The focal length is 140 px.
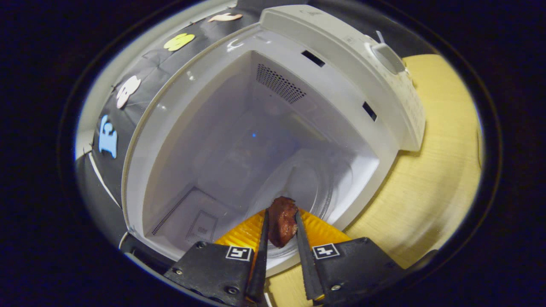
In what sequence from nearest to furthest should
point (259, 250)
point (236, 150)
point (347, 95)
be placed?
point (259, 250) < point (347, 95) < point (236, 150)

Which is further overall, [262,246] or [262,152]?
[262,152]

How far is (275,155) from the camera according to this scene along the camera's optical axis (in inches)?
12.83

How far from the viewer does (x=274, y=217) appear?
115 mm

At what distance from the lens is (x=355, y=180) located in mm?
119

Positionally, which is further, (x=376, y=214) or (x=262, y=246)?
(x=376, y=214)

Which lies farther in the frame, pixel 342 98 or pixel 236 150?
pixel 236 150

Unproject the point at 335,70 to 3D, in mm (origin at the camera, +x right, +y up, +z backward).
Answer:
(51, 81, -81)

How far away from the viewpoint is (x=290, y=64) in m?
0.076

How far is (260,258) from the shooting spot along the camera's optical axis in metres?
0.057

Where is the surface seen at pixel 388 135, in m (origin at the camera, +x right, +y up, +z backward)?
(0.121, 0.026, -0.104)

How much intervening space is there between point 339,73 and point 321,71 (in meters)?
0.018

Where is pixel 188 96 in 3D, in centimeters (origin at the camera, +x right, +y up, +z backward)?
(-5.6, 4.5, -6.7)

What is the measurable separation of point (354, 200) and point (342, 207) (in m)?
0.015

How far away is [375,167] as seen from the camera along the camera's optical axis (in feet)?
0.349

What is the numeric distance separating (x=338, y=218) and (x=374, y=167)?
0.221 ft

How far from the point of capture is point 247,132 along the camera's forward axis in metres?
0.304

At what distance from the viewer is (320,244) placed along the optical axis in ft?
0.224

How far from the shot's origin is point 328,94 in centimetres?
8.6

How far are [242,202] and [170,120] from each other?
12.05 inches

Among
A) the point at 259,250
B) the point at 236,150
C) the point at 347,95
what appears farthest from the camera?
the point at 236,150

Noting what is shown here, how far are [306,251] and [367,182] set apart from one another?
9.2 centimetres

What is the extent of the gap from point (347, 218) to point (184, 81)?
19.4 centimetres
